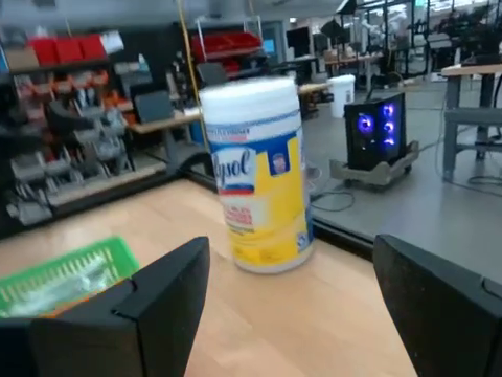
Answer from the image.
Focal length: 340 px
Query: Q: in the gripper's own frame, how should the end effector translate to align with the green tray at (1, 293)?
[A] right by 295 mm, down by 182 mm
[B] left by 295 mm, down by 182 mm
[C] right by 295 mm, up by 182 mm
[D] left by 295 mm, up by 182 mm
Result: B
Query: How much reach is still needed along the approach axis to get level with the green tray at (1, 293)?
[A] 149 mm
[B] 210 mm
Result: B
